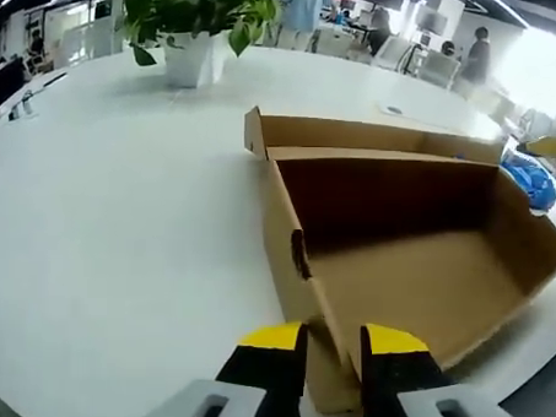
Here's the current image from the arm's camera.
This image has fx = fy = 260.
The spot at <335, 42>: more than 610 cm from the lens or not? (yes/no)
no
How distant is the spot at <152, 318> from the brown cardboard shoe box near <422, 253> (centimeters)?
roughly 25 cm
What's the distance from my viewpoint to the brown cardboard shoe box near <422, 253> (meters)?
The depth is 0.22 m.
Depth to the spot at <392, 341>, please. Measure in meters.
It's roughly 0.08 m from the lens.
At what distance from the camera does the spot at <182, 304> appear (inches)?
7 in from the camera.
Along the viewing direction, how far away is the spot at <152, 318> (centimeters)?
Its depth is about 17 cm.
